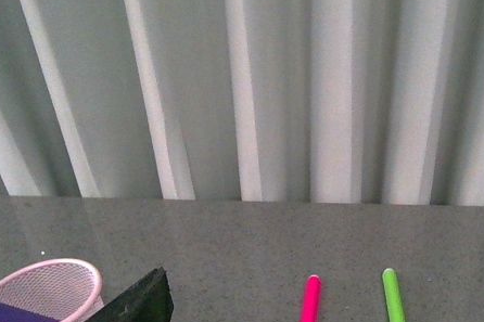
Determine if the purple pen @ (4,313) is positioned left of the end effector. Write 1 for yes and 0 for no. 1
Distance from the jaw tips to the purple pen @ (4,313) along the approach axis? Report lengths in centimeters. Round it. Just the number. 14
